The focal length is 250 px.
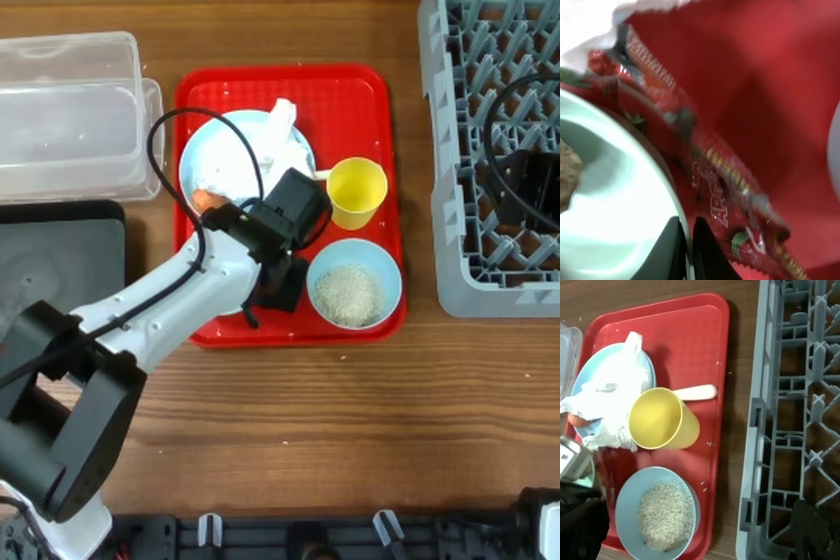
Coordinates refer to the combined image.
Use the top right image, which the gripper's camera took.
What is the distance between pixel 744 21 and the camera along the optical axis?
0.105m

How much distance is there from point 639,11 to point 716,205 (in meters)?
0.087

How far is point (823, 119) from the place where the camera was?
115mm

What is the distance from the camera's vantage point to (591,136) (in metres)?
0.115

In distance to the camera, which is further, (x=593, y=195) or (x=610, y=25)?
(x=593, y=195)

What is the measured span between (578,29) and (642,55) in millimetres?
27

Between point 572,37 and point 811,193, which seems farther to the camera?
point 811,193

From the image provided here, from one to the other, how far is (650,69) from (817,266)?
131 mm

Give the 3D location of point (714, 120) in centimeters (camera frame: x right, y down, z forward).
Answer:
(0.6, -0.9, 11.5)

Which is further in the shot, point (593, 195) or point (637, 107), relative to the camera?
point (593, 195)

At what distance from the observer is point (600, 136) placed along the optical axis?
114 mm

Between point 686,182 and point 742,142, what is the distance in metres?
0.032

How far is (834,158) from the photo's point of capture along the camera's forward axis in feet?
0.340

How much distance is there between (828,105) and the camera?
0.114m

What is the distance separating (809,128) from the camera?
0.382ft

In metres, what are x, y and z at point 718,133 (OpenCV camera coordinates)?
(0.009, -0.003, 0.116)

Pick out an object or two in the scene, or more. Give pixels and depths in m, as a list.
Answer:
- mint-green bowl [597, 210]: 0.128 m
- red snack wrapper [705, 179]: 0.108 m

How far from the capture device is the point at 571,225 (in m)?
0.133
